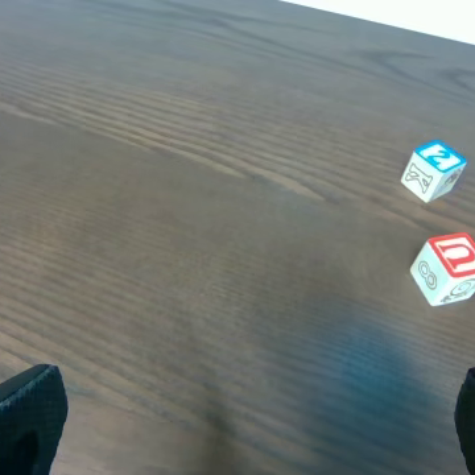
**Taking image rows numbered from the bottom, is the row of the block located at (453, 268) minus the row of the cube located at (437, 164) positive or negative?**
negative

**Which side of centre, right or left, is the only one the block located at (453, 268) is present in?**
right

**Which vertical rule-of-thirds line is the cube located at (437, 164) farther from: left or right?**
left

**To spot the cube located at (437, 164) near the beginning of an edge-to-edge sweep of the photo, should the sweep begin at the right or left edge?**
right

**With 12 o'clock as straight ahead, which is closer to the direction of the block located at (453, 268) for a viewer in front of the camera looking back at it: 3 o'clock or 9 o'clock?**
9 o'clock

